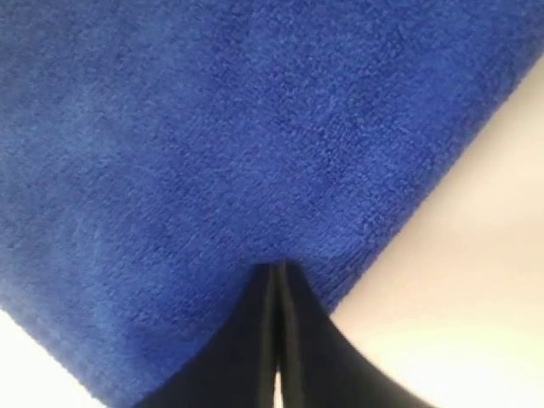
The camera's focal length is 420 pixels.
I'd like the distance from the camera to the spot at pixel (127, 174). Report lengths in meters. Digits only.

0.115

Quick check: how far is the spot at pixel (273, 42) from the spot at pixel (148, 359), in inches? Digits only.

3.8

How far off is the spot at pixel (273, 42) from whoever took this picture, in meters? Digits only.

0.112

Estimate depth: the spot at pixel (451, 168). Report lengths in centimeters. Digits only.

12.8

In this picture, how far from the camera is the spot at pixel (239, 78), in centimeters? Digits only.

11.3

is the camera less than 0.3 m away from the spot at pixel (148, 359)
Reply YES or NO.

YES

